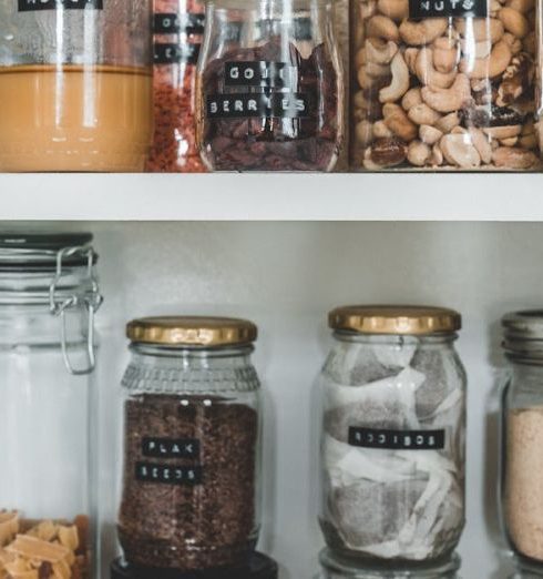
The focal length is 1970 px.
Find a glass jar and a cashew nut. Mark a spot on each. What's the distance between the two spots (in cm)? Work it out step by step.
Glass jar: pixel (393, 435), depth: about 103.5 cm
Cashew nut: pixel (397, 81), depth: about 98.9 cm
Difference across the image: about 18.1 cm
Depth difference = 103.5 - 98.9 = 4.6 cm
Distance = sqrt(difference across the image^2 + depth difference^2) = sqrt(18.1^2 + 4.6^2) = 18.7 cm
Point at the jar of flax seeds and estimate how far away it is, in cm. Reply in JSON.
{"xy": [190, 446], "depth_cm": 104.1}
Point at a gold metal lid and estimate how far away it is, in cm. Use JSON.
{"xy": [395, 320], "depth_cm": 104.0}
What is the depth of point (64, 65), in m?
0.995
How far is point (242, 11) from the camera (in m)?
0.991
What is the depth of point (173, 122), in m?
1.038
